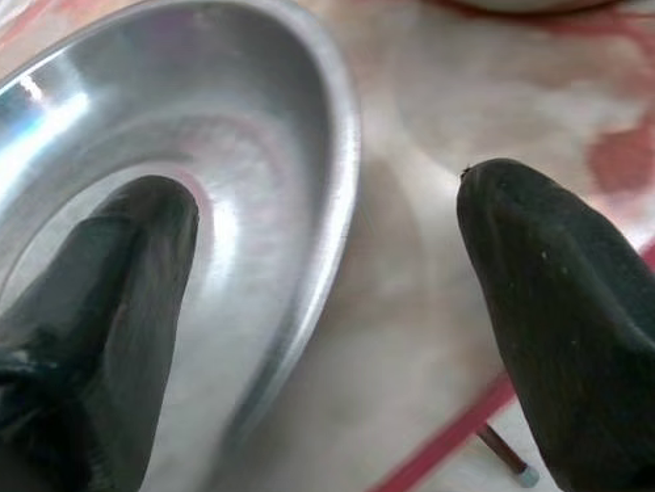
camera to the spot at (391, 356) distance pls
about 11.2 centimetres

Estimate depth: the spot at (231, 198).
about 15.4 centimetres

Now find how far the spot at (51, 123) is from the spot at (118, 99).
about 2.8 centimetres

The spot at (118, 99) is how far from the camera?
about 18.8 centimetres

